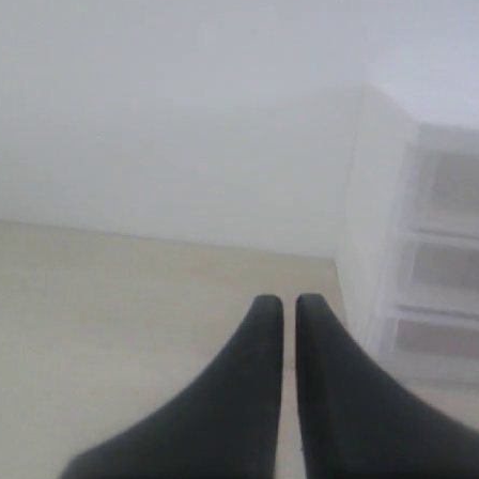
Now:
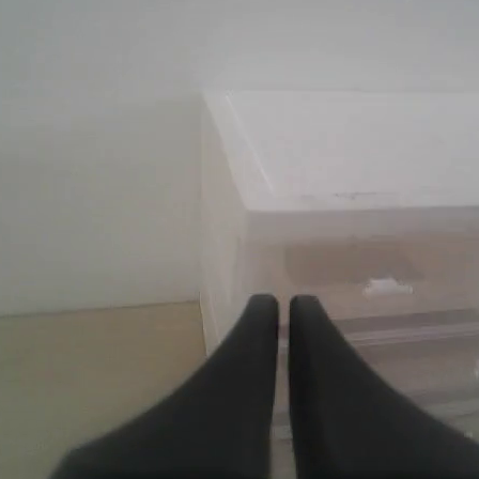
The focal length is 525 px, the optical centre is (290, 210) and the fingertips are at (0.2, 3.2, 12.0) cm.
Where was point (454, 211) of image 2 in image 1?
out of view
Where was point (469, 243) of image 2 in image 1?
out of view
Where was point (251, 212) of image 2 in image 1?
[422, 123]
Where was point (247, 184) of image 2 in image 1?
[415, 114]
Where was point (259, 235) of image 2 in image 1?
[425, 143]
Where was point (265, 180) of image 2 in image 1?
[428, 115]
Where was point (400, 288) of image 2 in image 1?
out of view
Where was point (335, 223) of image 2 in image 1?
out of view
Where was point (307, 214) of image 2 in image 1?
[462, 128]
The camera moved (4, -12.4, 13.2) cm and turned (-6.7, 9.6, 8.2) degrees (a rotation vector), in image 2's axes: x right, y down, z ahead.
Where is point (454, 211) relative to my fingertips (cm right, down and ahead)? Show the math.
Match in image 1: out of view, so can't triangulate
Depth by eye ≈ 29.8 cm
Right of the camera = (x - centre x) · depth / focal length = (454 - 290) · 29.8 / 525 = 9.3 cm
Down from the camera = (y - centre y) · depth / focal length = (211 - 210) · 29.8 / 525 = 0.1 cm
Offset = (right, down, depth) - fingertips = (9.3, 0.1, 29.8) - (0.2, 3.2, 12.0) = (9.1, -3.1, 17.8) cm
Would closing now pinch that exact spot? no
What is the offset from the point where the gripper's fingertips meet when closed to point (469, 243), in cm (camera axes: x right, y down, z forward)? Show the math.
Match in image 1: out of view, so can't triangulate
Depth by eye ≈ 32.5 cm
Right of the camera = (x - centre x) · depth / focal length = (469 - 290) · 32.5 / 525 = 11.1 cm
Down from the camera = (y - centre y) · depth / focal length = (243 - 210) · 32.5 / 525 = 2.0 cm
Offset = (right, down, depth) - fingertips = (11.1, 2.0, 32.5) - (0.2, 3.2, 12.0) = (10.9, -1.2, 20.5) cm
Would closing now pinch that exact spot? no
